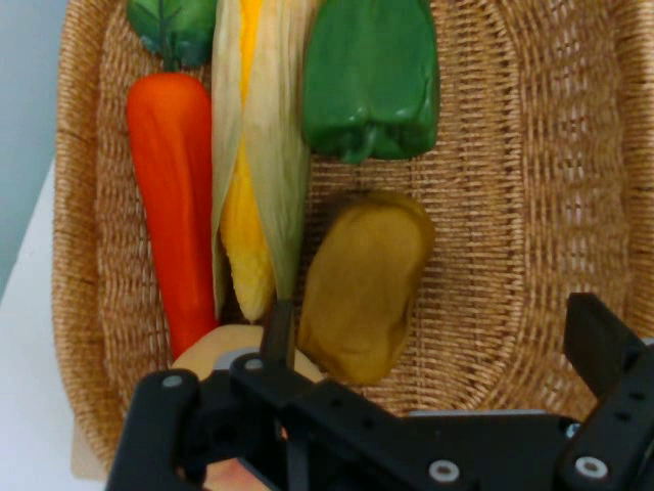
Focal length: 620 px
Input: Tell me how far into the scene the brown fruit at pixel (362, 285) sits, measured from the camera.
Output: 11.1 in.
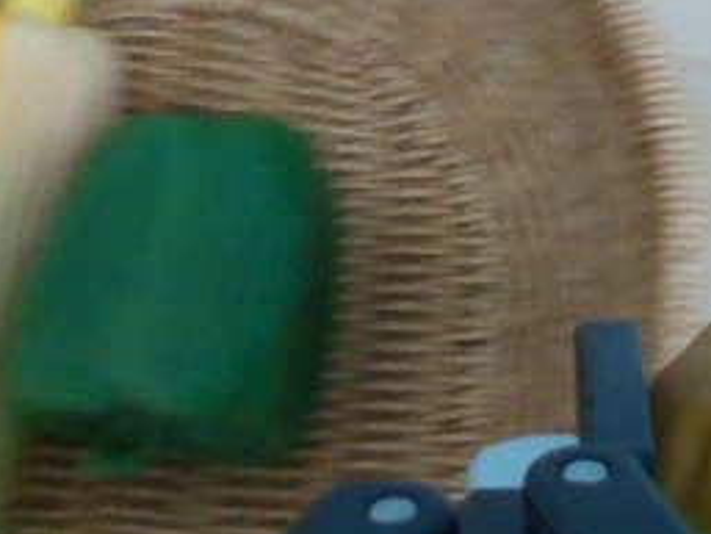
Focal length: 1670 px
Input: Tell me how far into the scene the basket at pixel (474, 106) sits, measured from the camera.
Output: 17.1 in.
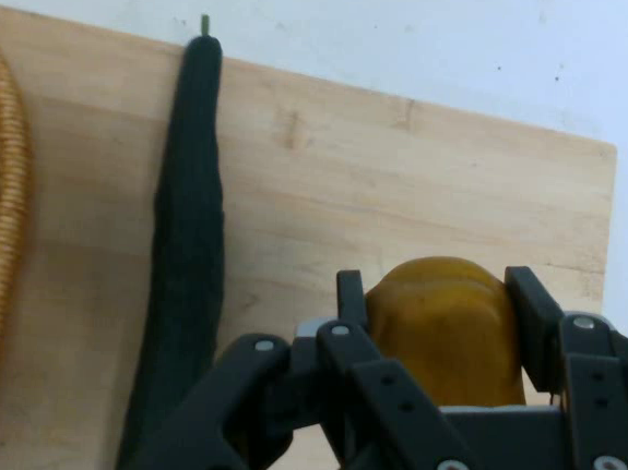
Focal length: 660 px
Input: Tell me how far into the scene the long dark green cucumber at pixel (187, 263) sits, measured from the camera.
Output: 12.7 in.
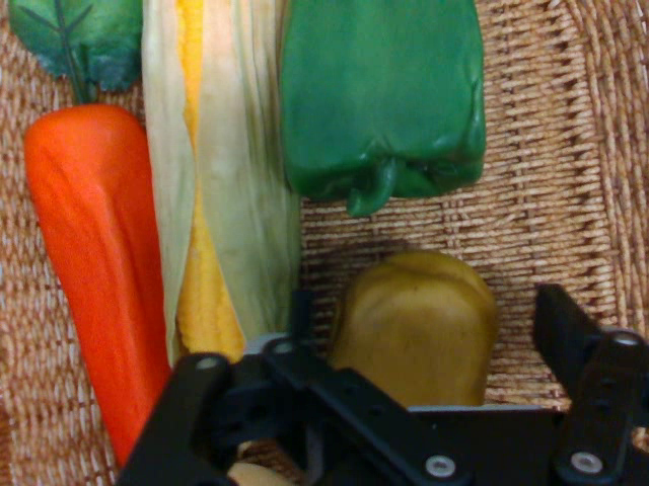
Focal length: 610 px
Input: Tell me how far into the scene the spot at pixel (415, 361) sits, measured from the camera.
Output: 7.3 in.
